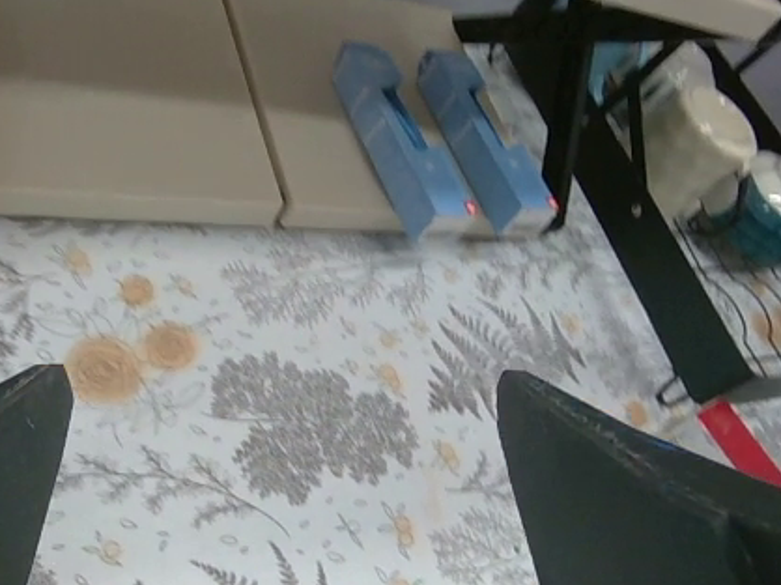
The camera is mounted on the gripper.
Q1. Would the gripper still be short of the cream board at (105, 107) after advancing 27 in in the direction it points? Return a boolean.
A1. false

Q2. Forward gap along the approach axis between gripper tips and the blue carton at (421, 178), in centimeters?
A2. 28.6

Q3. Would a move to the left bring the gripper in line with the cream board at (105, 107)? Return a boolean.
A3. true

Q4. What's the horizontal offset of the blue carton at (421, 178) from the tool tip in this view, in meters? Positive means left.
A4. -0.087

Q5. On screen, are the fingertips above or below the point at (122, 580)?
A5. above

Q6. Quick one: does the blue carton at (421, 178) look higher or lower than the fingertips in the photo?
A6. higher

